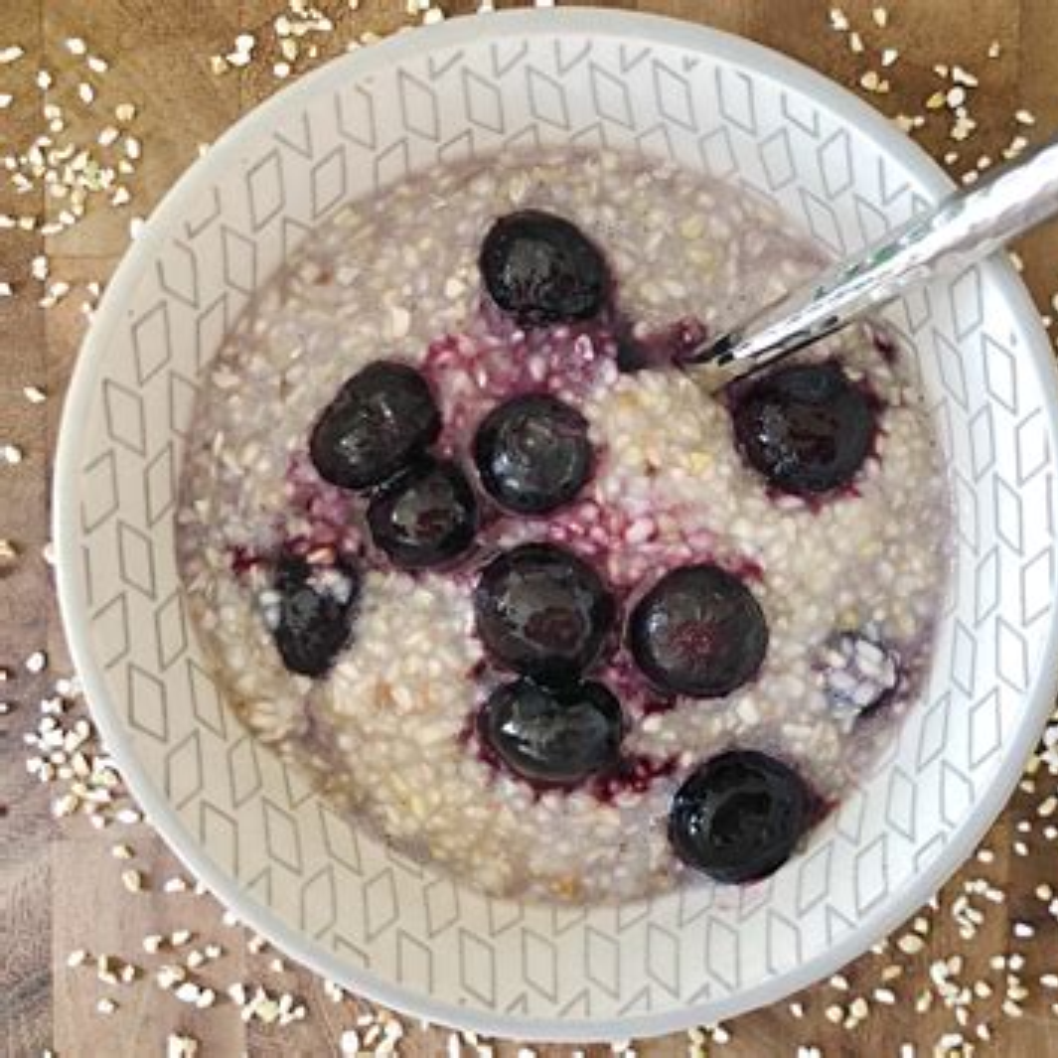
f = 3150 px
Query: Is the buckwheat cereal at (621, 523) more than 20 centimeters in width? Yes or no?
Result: No
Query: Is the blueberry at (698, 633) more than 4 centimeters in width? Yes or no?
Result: No
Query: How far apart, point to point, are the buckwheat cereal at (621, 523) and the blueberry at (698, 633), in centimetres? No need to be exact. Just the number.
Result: 2
